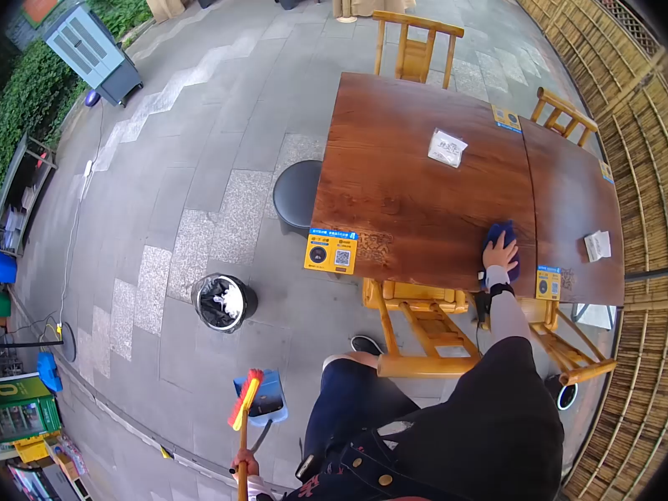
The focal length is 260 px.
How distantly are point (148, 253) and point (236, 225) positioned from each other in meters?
0.73

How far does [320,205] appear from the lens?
2.209ft

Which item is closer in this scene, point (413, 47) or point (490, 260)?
point (490, 260)

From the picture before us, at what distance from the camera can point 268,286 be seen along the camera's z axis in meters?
1.40

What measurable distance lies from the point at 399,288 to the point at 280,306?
2.183 ft

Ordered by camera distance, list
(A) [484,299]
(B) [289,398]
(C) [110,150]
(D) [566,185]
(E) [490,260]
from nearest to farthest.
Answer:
(A) [484,299] → (E) [490,260] → (D) [566,185] → (B) [289,398] → (C) [110,150]

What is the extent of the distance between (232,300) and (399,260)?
97.5 centimetres

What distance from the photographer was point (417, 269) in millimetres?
646

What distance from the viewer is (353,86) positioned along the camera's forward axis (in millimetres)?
753

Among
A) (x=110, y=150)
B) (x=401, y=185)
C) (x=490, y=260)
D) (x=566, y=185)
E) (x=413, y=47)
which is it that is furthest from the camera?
(x=110, y=150)

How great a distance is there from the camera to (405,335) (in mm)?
1314

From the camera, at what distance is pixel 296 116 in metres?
1.60

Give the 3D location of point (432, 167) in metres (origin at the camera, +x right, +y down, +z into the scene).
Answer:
(0.283, -0.238, 0.676)

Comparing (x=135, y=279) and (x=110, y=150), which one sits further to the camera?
(x=110, y=150)

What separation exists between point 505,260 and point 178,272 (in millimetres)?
1709

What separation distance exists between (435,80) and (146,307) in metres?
2.68

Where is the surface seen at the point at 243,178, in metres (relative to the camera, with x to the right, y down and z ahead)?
(-0.570, -0.453, 1.510)

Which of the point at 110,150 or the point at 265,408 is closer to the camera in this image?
the point at 265,408

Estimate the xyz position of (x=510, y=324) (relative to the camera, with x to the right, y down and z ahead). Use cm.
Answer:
(31.2, 13.0, 36.3)

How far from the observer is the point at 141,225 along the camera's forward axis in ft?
4.81

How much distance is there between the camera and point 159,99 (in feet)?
5.81

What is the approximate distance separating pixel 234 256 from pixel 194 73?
1.93 m

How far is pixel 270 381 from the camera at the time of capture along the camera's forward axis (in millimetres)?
1059
